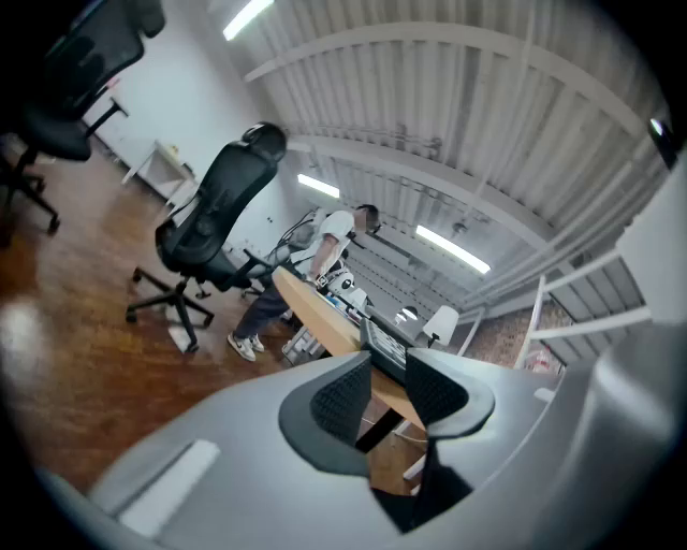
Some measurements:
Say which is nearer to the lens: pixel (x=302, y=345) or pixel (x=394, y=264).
Of pixel (x=302, y=345) and pixel (x=394, y=264), nearest the camera position is pixel (x=302, y=345).
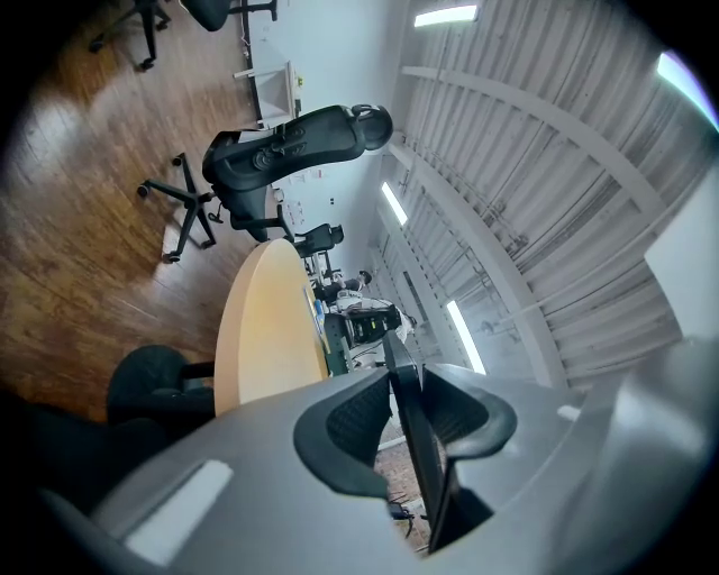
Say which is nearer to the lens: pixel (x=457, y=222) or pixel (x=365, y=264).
Of pixel (x=457, y=222) and pixel (x=365, y=264), nearest the camera position is pixel (x=457, y=222).
